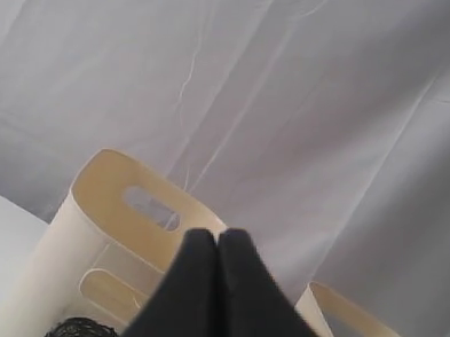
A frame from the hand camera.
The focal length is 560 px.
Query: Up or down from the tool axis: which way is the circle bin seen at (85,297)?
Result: The gripper should go down.
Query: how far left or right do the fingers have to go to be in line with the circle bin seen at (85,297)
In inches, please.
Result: It comes to 4in left.
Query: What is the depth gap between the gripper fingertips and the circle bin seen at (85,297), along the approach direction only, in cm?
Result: Roughly 25cm.
